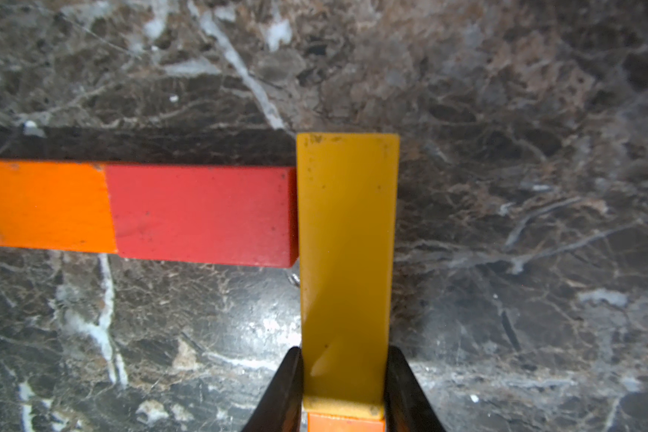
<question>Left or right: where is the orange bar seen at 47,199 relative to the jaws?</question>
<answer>Left</answer>
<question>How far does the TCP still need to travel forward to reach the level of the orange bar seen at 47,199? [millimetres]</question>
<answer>Around 14 mm</answer>
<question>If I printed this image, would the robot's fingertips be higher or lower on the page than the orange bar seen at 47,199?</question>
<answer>Lower</answer>
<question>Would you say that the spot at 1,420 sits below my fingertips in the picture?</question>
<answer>Yes</answer>
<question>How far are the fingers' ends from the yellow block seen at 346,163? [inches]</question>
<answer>Around 2.7 in</answer>
